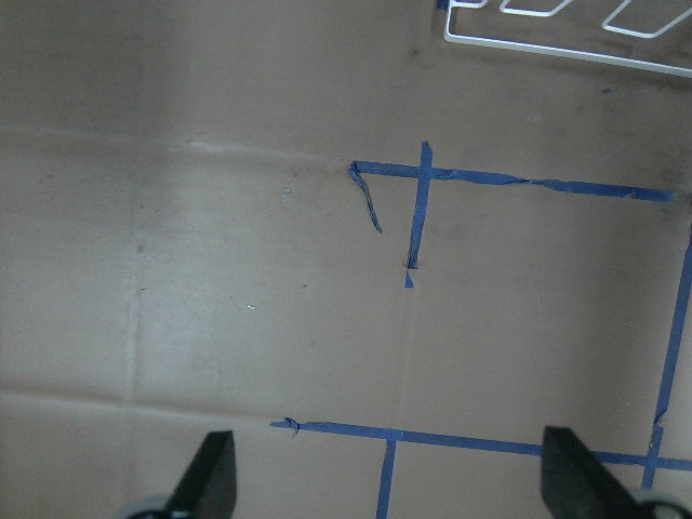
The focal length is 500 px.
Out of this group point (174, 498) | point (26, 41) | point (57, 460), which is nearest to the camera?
point (174, 498)

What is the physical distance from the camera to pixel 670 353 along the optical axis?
448mm

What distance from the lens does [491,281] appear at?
1.460ft

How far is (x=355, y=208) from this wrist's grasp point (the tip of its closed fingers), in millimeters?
299

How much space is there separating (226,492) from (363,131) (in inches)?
13.63

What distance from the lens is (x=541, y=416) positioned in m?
0.459

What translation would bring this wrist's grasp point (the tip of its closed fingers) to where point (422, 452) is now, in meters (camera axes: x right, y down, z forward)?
(0.057, 0.121, 0.307)

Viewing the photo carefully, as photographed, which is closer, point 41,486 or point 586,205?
point 586,205

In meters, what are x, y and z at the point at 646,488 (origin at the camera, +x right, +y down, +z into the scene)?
(0.277, 0.213, 0.464)

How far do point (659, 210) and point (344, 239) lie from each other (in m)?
0.273

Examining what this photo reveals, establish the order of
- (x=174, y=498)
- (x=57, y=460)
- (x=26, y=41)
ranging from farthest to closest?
(x=57, y=460) > (x=26, y=41) > (x=174, y=498)

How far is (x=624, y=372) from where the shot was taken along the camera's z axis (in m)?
0.452

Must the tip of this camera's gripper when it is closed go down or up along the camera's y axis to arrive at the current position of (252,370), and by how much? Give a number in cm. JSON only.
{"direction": "down", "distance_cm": 4.4}

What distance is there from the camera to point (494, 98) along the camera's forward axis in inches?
16.76

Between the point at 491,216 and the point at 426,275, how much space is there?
76mm

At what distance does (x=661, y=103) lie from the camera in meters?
0.422

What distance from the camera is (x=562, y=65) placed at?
421 millimetres

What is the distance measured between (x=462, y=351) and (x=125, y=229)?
0.321 m

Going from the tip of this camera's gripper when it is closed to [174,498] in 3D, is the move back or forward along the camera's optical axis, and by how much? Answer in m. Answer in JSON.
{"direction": "back", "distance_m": 0.048}

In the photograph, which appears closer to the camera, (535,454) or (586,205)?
(586,205)

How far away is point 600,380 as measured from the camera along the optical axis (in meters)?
0.453

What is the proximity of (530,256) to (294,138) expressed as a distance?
0.754 feet

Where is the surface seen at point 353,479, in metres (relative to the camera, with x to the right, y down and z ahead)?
(0.004, 0.207, 0.472)

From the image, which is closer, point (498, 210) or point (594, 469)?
point (594, 469)

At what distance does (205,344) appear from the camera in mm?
460

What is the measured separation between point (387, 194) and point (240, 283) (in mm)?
154

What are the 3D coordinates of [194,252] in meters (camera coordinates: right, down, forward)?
(-0.138, -0.006, 0.450)
